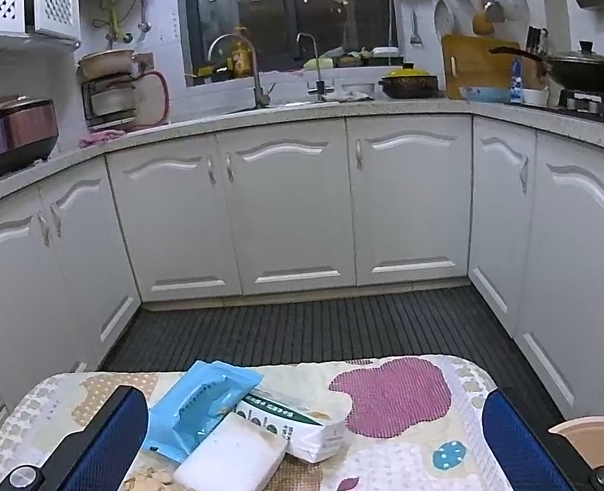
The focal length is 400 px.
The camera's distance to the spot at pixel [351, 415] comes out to 0.41 meters.
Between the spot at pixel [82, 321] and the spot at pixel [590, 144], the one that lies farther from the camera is the spot at pixel [82, 321].
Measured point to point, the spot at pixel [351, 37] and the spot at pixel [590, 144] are 1.55 meters apart.
